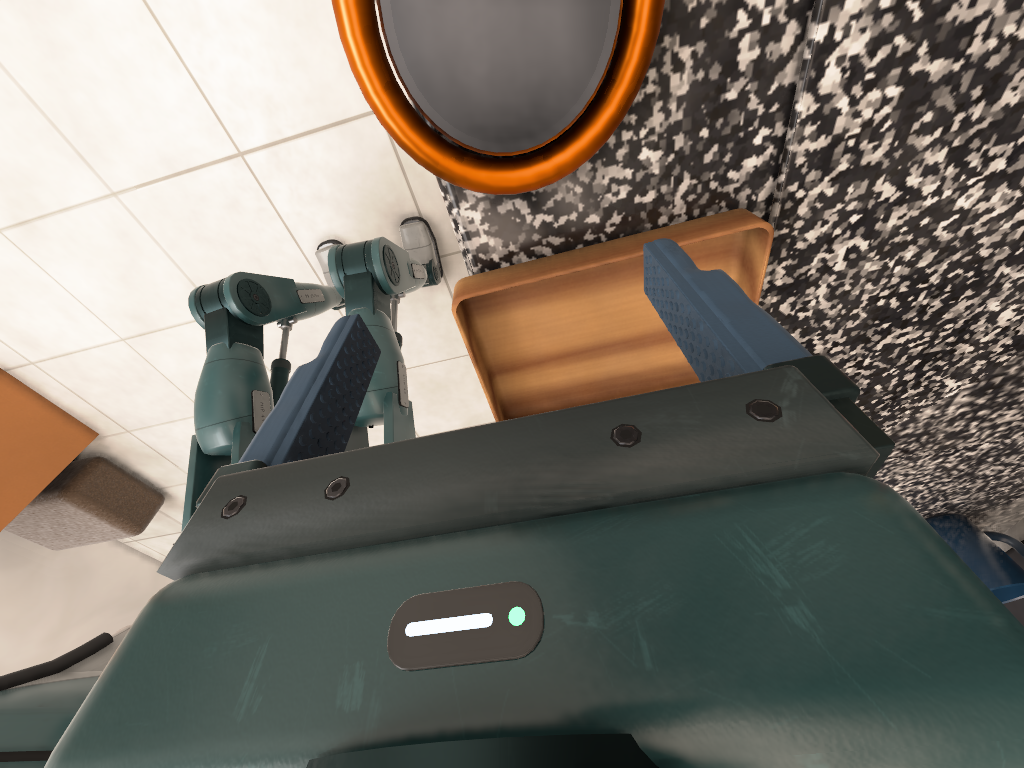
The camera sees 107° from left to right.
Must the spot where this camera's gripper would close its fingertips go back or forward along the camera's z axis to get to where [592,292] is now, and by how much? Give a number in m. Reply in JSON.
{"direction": "forward", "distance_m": 0.096}

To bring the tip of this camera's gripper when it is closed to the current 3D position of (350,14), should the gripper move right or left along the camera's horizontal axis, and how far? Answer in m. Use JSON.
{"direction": "left", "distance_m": 0.055}

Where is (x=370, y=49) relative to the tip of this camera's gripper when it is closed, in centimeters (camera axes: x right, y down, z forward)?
(-5.1, -9.8, -0.2)

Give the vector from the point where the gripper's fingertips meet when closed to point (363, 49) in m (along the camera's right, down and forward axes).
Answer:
(-0.053, -0.097, -0.003)

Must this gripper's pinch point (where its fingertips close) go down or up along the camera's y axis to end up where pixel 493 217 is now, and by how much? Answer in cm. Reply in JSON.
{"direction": "up", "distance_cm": 6.2}

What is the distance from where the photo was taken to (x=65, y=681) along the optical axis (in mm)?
286

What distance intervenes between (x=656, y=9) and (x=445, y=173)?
0.333 ft

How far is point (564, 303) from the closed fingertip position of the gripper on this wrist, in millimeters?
110

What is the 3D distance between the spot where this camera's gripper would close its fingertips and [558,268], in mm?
76

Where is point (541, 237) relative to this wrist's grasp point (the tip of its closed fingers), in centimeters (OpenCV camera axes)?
(2.2, -5.4, 7.4)

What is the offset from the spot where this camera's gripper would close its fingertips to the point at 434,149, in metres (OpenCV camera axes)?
(-0.030, -0.073, 0.020)

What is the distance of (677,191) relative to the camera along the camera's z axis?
0.687 feet

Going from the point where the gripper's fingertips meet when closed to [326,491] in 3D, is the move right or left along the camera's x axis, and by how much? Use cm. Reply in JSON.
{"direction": "left", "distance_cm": 2.8}

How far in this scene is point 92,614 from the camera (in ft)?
6.534

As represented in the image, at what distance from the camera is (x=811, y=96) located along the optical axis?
0.581ft

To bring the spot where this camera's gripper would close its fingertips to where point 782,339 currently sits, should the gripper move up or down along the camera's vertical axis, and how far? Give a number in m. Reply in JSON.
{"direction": "down", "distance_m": 0.022}

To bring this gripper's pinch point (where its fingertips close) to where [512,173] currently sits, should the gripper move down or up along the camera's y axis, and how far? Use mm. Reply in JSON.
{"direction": "up", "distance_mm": 66}

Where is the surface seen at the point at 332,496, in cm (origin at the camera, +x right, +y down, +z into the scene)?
(-3.1, 1.9, 6.5)

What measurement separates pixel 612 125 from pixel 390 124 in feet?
0.318
